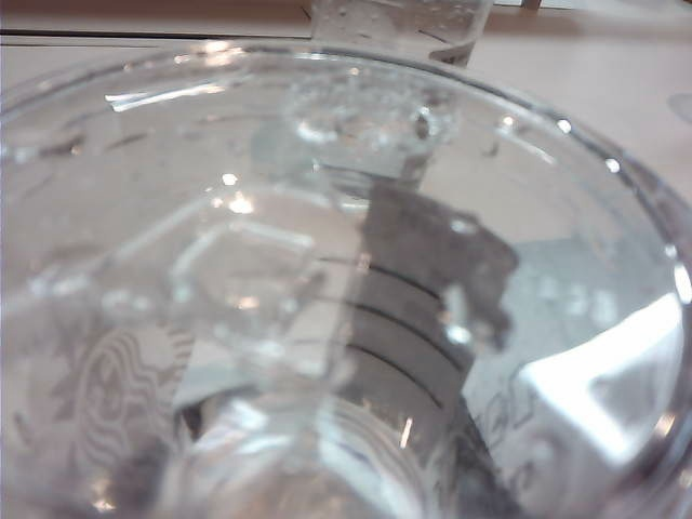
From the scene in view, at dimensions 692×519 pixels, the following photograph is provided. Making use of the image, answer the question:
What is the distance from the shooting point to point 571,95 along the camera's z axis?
45.2 cm

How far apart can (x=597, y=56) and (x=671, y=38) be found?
20.9 centimetres

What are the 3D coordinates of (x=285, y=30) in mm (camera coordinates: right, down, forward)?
(-65, -217, 466)

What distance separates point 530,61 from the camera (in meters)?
0.505

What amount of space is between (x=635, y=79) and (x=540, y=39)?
0.115 m

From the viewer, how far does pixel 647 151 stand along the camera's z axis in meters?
0.387

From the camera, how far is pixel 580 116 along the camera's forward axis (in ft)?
1.375

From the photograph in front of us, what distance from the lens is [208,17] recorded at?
0.460 metres

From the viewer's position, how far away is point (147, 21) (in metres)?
0.434

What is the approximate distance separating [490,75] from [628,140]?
0.135 meters

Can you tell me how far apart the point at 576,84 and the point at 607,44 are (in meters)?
0.170

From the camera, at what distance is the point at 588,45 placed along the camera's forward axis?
574mm

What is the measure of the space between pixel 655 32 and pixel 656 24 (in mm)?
56

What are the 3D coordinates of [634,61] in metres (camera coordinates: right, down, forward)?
(0.315, -0.226, 0.557)

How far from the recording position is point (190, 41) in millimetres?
412

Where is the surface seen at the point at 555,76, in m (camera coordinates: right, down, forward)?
(0.196, -0.181, 0.483)

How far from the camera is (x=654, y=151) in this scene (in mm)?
389
